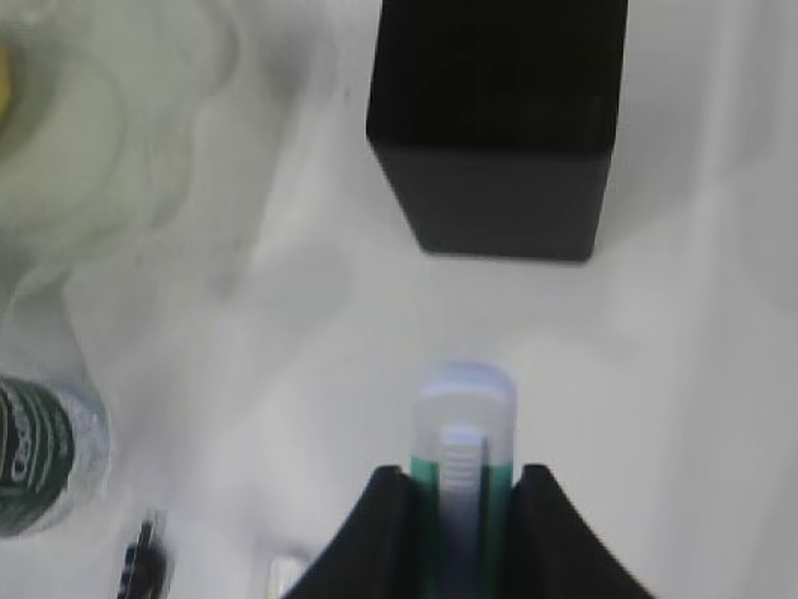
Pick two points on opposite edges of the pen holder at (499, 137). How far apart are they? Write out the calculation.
Actual size: about 7.4 cm
Opposite edges: (366, 116), (614, 133)
Apparent size = sqrt((614 - 366)^2 + (133 - 116)^2) = 249 px
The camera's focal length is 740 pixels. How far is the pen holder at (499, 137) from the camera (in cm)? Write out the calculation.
Distance = focal length * actual size / apparent size = 740 * 7.4 / 249 = 22.0 cm
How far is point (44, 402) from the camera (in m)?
0.286
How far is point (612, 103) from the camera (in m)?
0.215
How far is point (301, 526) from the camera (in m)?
0.305
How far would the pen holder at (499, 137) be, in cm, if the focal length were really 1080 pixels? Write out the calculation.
Distance = focal length * actual size / apparent size = 1080 * 7.4 / 249 = 32.1 cm
